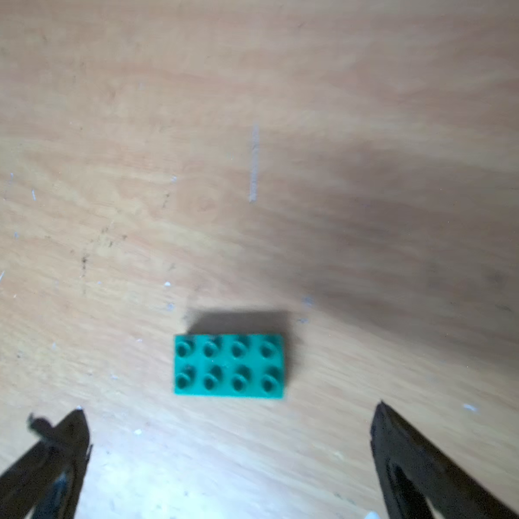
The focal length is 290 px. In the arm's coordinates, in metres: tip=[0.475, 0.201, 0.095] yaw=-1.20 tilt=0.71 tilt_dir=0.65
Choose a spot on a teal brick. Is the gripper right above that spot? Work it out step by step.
Teal brick: pixel (229, 365)
Spot straight below the gripper: (251, 386)
Error right in the picture ≈ -0.012 m
Error up in the picture ≈ 0.010 m
Picture right, in the arm's axes = (cos(yaw), sin(yaw)) = (cos(-1.20), sin(-1.20)) = (0.362, -0.932)
Picture up, in the arm's axes = (-sin(yaw), cos(yaw)) = (0.932, 0.362)
Move = error right × picture right + error up × picture up = -0.012 × (0.362, -0.932) + 0.010 × (0.932, 0.362) = (0.005, 0.015) m
Goal = tip + move = (0.475, 0.201) + (0.005, 0.015) = (0.480, 0.216) m
Length of the move = √(0.005² + 0.015²) = 0.016 m
Lined up (within 0.02 m)? 0.016 < 0.02, so yes
